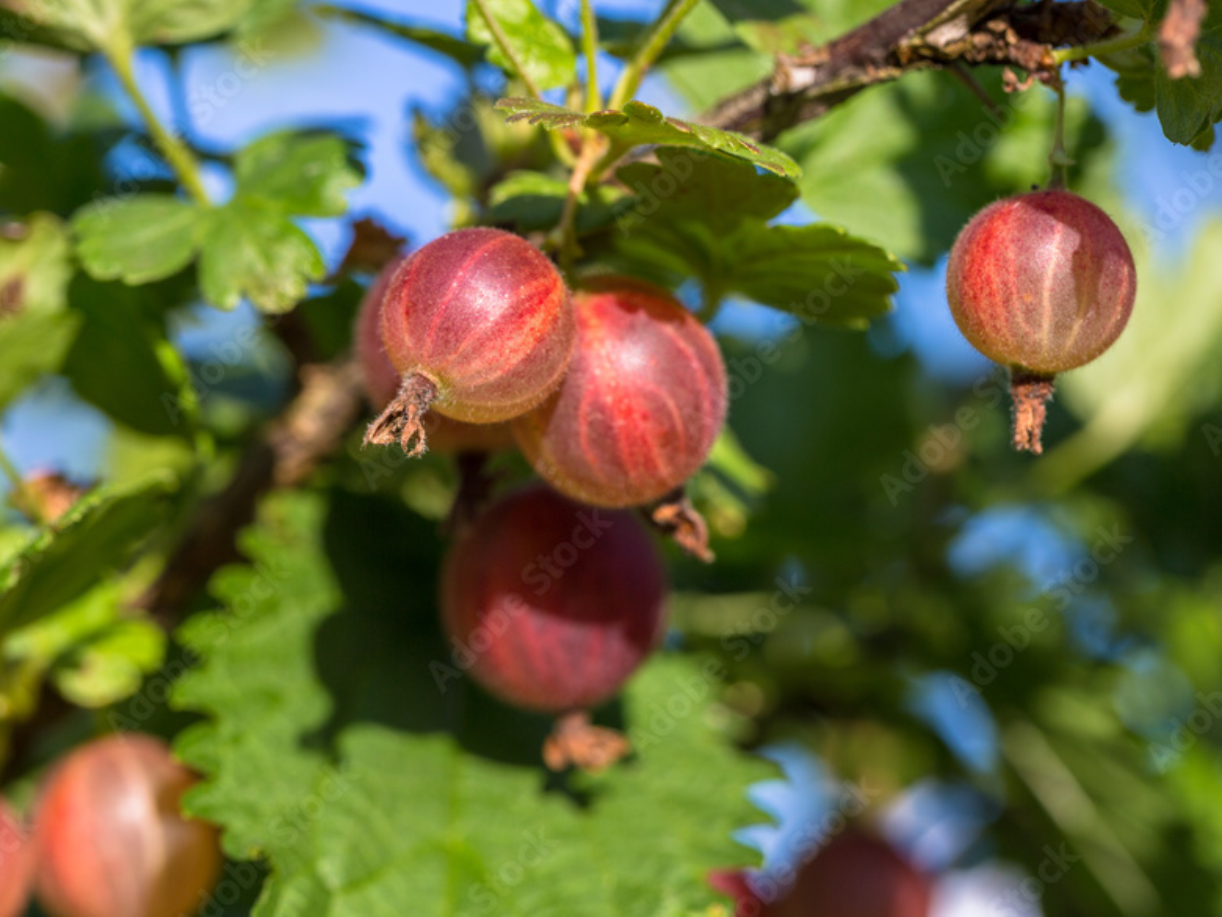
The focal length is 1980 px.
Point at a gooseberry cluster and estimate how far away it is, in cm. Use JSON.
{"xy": [585, 450], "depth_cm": 15.1}
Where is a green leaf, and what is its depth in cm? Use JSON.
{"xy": [650, 132], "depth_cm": 14.0}
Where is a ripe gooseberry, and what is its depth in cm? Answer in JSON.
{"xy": [555, 610], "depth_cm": 17.2}
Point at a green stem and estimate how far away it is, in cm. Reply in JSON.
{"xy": [672, 24], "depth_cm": 15.3}
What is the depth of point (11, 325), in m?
0.192
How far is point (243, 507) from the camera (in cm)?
20.1
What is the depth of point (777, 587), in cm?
24.2
